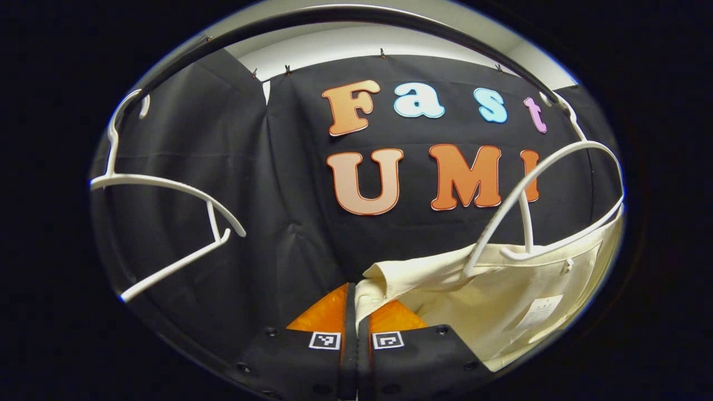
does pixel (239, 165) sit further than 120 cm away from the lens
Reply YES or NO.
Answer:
NO.
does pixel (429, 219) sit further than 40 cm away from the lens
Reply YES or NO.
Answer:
YES.
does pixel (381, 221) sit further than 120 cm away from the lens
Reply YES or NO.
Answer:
NO.
